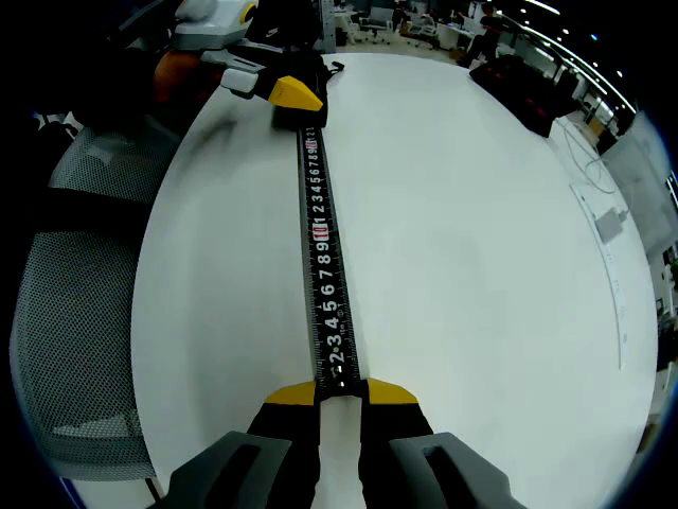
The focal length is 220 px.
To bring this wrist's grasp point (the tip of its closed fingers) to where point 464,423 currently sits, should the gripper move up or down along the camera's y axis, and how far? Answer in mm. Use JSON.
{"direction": "down", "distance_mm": 41}

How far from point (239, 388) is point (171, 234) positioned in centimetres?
15.1

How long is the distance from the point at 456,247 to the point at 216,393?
0.660ft

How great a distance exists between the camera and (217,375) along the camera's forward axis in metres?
0.12

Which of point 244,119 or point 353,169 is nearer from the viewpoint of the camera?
point 353,169

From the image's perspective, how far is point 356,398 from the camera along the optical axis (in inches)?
4.71

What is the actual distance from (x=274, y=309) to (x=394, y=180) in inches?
5.39

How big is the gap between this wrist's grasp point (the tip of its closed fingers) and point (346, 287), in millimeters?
52

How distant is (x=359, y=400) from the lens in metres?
0.12

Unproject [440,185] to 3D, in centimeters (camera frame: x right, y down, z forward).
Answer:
(8.6, -7.5, 17.2)

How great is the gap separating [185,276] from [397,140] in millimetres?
230

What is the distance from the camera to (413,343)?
13.0 cm

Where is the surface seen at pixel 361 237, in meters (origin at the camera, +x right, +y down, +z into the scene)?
(0.014, -0.024, 0.156)

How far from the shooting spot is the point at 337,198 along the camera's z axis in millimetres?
168

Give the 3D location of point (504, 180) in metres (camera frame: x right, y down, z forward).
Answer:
(0.173, -0.095, 0.178)

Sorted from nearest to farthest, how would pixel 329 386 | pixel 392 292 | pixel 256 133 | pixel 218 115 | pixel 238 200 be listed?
pixel 329 386 → pixel 392 292 → pixel 238 200 → pixel 256 133 → pixel 218 115

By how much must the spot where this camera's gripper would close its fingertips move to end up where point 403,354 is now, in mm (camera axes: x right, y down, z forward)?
(34, -10, 3)

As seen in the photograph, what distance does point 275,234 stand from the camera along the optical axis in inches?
6.25

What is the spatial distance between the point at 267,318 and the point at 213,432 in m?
0.10

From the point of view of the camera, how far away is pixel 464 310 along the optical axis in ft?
0.45

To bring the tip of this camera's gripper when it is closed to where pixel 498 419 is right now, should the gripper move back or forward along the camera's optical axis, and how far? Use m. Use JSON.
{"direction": "back", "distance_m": 0.019}

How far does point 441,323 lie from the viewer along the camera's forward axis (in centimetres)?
13.4

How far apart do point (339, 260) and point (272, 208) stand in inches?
2.97

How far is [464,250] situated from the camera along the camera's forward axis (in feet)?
0.50

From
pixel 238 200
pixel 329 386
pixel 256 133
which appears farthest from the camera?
pixel 256 133

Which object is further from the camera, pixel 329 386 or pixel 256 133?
pixel 256 133

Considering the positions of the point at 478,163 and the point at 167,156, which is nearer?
the point at 478,163
